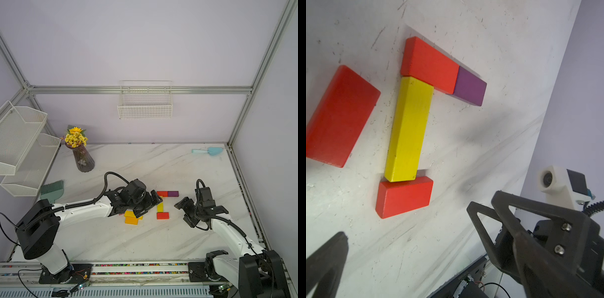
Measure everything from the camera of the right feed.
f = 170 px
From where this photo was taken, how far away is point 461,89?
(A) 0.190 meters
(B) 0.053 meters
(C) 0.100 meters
A

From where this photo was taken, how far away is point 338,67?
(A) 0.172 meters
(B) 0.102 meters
B

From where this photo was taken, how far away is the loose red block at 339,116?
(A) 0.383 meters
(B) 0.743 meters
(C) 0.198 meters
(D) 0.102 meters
D

